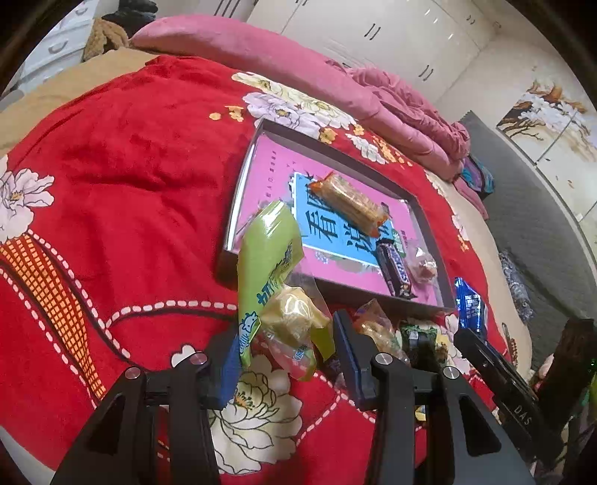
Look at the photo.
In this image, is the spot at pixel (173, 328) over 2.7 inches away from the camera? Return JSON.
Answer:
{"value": true}
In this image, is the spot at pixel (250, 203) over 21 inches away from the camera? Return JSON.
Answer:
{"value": false}
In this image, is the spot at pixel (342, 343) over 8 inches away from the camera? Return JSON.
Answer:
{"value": false}
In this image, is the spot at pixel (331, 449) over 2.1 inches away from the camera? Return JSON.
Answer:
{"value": true}
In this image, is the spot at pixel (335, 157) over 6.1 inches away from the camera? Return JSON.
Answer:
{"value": true}
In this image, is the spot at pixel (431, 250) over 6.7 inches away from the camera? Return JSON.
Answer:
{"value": true}
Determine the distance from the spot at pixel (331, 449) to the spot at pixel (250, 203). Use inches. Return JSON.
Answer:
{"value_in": 8.9}
